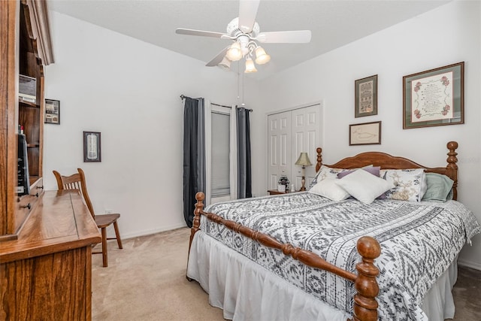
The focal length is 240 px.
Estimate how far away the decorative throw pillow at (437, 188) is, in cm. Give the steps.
Edges: (423, 196), (452, 196)
Actual span ≈ 29.6 cm
Span in the image = 452 - 423 = 29 px
Distance = focal length × actual span / span in the image = 240 × 29.6 / 29 = 245.0 cm
